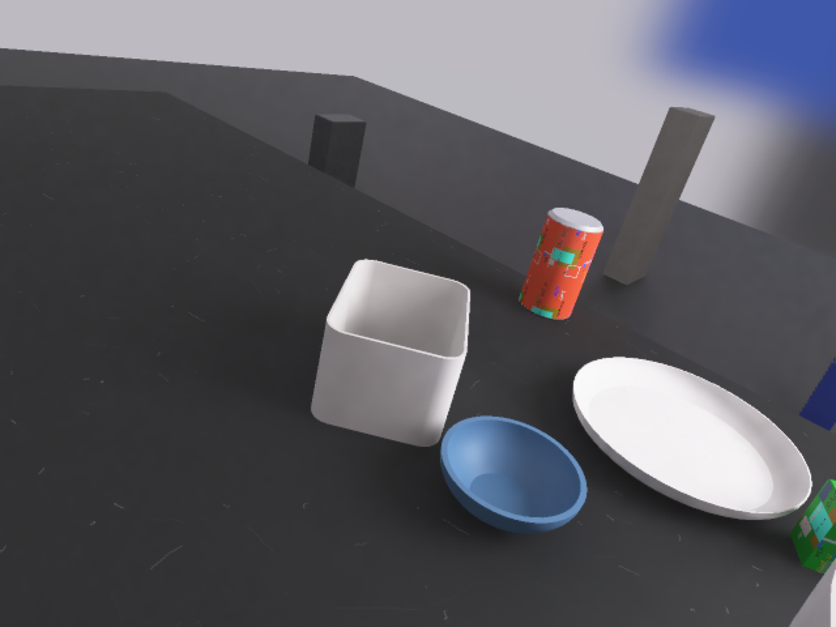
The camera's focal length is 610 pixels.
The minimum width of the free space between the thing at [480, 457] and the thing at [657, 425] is 51 millimeters.
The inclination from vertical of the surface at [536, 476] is 51°.
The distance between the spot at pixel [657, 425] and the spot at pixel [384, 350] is 291 millimeters.
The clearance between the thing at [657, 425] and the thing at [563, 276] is 115 millimeters.
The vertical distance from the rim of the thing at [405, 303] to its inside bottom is 81 millimeters.
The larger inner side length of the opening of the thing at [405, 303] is 137 millimeters.
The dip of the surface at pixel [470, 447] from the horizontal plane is 49°.
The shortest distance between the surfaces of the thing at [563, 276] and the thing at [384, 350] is 182 millimeters.
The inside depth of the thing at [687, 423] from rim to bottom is 21 millimeters.
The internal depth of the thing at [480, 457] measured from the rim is 32 millimeters.
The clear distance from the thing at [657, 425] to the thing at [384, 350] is 112 millimeters.
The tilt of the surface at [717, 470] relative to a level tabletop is 0°.
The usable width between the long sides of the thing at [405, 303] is 103 millimeters.
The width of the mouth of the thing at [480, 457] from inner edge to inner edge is 97 millimeters.
